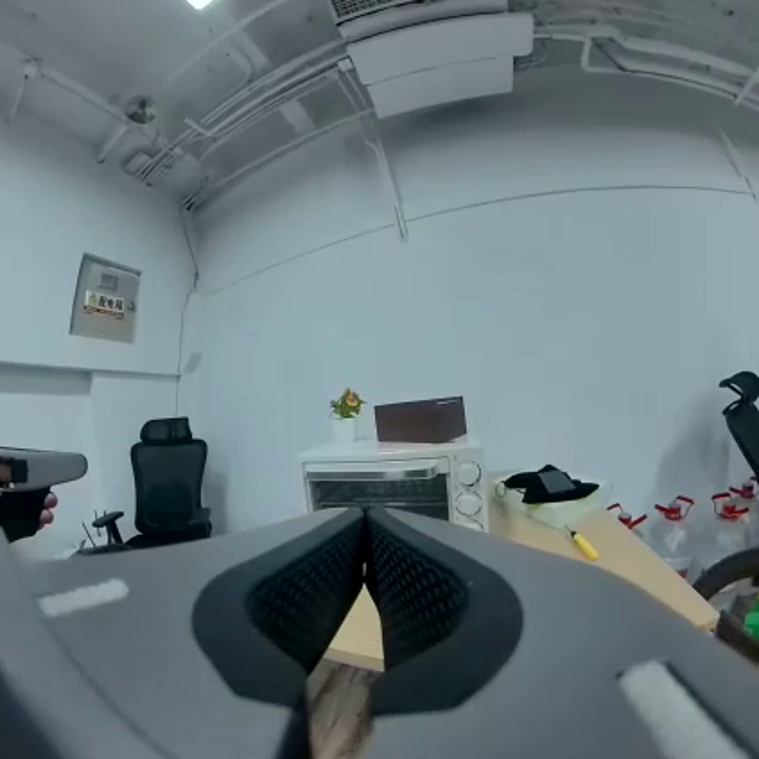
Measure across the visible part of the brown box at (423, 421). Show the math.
True size ≈ 21.7 cm
Edge pixels: (378, 426), (463, 418)
Size in the image = √((463 − 378)² + (426 − 418)²) = 85 px
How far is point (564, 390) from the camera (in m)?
1.12
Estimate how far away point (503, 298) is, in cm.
123.6
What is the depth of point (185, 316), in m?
1.86
